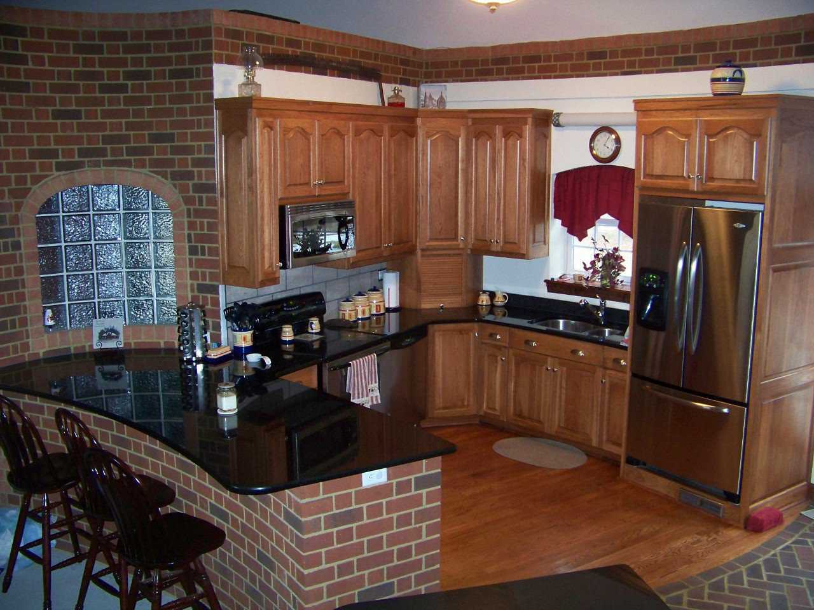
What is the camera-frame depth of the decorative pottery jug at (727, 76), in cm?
455.9
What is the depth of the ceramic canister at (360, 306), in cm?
610.9
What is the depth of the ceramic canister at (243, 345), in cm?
500.0
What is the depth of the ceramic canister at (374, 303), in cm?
625.0
